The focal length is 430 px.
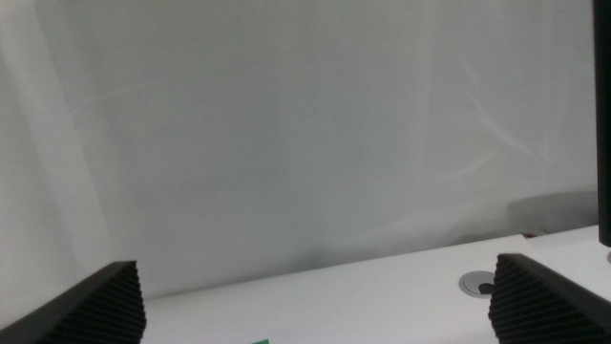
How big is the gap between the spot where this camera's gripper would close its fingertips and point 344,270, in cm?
53.2

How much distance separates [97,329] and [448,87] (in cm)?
57.8

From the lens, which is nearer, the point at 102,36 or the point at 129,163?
the point at 102,36

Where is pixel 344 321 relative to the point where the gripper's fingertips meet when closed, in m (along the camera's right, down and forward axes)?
(0.048, 0.149, 0.412)

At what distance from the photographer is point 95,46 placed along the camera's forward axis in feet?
1.678

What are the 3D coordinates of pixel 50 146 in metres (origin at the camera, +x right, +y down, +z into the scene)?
(-0.316, -0.035, 0.550)

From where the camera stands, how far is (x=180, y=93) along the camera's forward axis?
54.2 centimetres

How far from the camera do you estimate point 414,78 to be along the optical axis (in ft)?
1.907

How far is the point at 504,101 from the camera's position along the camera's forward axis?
2.027 ft

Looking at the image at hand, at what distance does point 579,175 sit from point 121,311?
75.1cm

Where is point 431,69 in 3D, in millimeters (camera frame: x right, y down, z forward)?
(178, -141, 581)

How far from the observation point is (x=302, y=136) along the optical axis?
0.583 meters

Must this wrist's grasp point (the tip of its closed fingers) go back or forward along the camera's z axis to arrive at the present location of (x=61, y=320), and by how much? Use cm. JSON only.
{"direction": "back", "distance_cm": 3.4}

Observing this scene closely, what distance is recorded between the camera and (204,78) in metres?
0.540

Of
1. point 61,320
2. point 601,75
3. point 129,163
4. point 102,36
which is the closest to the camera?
point 61,320

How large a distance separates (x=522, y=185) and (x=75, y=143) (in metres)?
0.643

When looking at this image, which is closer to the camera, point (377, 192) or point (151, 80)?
point (151, 80)

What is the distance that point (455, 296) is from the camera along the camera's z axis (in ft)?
1.780

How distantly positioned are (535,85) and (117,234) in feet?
2.040

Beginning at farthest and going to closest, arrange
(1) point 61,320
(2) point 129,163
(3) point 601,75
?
(2) point 129,163
(3) point 601,75
(1) point 61,320

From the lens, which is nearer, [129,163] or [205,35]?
[205,35]

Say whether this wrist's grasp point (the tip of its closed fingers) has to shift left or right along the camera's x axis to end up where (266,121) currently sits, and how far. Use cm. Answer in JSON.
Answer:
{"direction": "left", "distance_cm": 5.0}

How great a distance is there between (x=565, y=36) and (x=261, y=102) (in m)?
0.431

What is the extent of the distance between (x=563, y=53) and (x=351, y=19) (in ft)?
1.026

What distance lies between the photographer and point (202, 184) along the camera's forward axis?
587mm

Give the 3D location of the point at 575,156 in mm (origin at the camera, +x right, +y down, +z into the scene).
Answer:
(425, -28, 668)

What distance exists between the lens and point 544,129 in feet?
2.110
